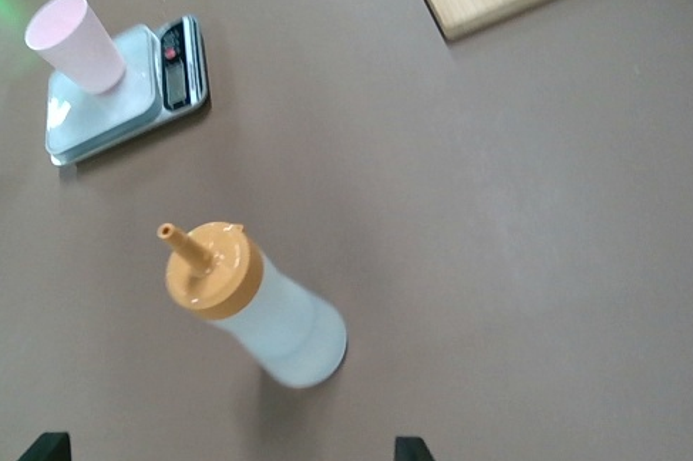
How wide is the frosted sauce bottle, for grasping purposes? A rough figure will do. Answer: about 46mm
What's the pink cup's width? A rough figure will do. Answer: about 66mm
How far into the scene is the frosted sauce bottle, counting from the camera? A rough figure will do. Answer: about 293mm
